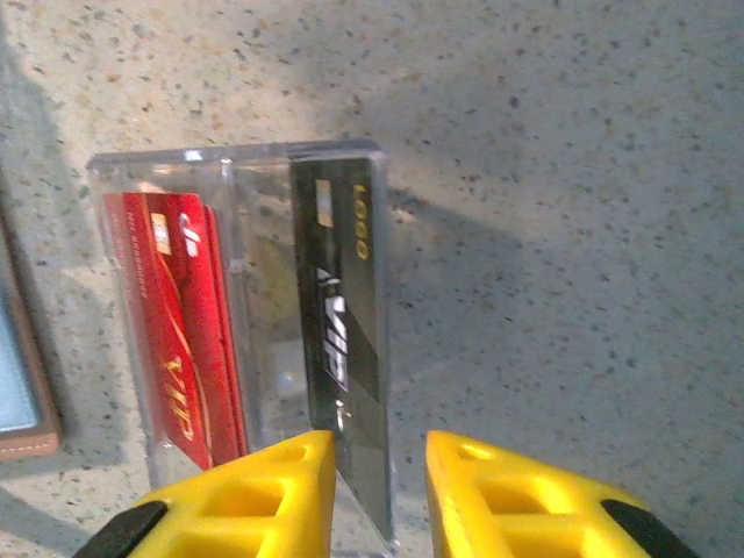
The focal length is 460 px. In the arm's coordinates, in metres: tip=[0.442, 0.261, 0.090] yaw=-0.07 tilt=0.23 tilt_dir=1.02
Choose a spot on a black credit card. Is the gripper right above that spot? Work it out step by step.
Black credit card: pixel (343, 337)
Going straight down, the gripper lands at: (375, 425)
Gap right in the image ~ -0.006 m
Gap up in the image ~ 0.016 m
Image right, in the arm's axes = (cos(yaw), sin(yaw)) = (cos(-0.07), sin(-0.07)) = (0.998, -0.070)
Image up, in the arm's axes = (-sin(yaw), cos(yaw)) = (0.070, 0.998)
Move = gap right * image right + gap up * image up = -0.006 * (0.998, -0.070) + 0.016 * (0.070, 0.998) = (-0.005, 0.016) m
New position = tip + move = (0.442, 0.261) + (-0.005, 0.016) = (0.437, 0.277) m
Length of the move = sqrt((-0.005)**2 + 0.016**2) = 0.017 m
Lined up (within 0.02 m)? 0.017 < 0.02, so yes
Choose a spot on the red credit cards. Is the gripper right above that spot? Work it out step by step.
Red credit cards: pixel (176, 337)
Going straight down, the gripper lands at: (375, 425)
Gap right in the image ~ -0.055 m
Gap up in the image ~ 0.009 m
Image right, in the arm's axes = (cos(yaw), sin(yaw)) = (cos(-0.07), sin(-0.07)) = (0.998, -0.070)
Image up, in the arm's axes = (-sin(yaw), cos(yaw)) = (0.070, 0.998)
Move = gap right * image right + gap up * image up = -0.055 * (0.998, -0.070) + 0.009 * (0.070, 0.998) = (-0.054, 0.013) m
New position = tip + move = (0.442, 0.261) + (-0.054, 0.013) = (0.388, 0.274) m
Length of the move = sqrt((-0.054)**2 + 0.013**2) = 0.056 m
Lined up (within 0.02 m)? 0.056 >= 0.02, so no
